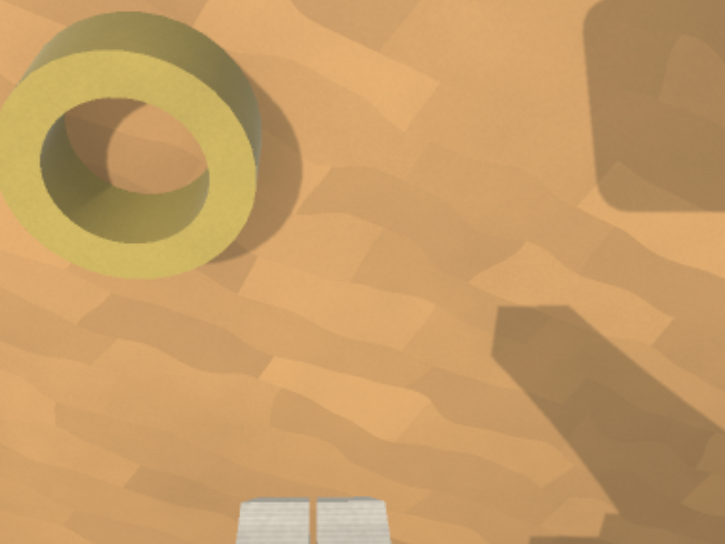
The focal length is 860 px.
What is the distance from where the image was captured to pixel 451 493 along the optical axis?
24.8cm

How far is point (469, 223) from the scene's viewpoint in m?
0.193

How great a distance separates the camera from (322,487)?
9.65 inches

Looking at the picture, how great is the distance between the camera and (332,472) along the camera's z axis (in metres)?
0.241

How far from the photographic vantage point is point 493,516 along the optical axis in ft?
0.836

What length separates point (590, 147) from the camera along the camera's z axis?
0.600 feet

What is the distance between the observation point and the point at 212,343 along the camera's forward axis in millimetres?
211

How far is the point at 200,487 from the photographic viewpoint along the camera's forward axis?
9.59 inches

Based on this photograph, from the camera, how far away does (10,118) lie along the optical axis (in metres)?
0.152
